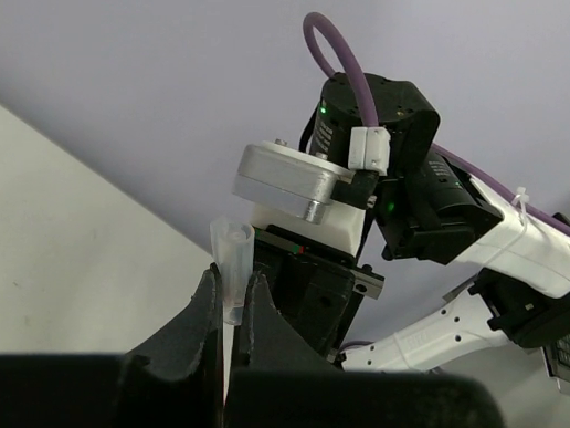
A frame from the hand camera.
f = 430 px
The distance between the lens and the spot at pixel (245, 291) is 12.1 cm.
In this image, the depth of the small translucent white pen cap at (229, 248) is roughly 13.2 cm.
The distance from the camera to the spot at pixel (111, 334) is 52.7 cm.
